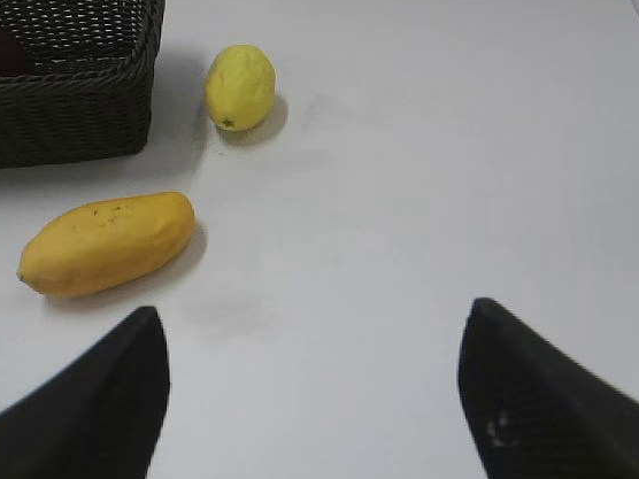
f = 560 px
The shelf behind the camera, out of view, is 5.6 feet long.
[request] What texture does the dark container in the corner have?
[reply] It has a woven, wicker-like texture.
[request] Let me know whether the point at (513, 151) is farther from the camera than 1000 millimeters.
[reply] no
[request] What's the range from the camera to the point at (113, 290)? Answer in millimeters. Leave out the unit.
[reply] 405
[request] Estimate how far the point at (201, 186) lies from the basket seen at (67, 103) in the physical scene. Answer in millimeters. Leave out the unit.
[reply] 114
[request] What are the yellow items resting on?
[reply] They are resting on a plain white surface.
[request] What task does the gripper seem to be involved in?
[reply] It seems to be picking up pieces of produce, perhaps to put them in a container.
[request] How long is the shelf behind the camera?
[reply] 5.6 feet
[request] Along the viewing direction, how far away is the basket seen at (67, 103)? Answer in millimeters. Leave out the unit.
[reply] 415
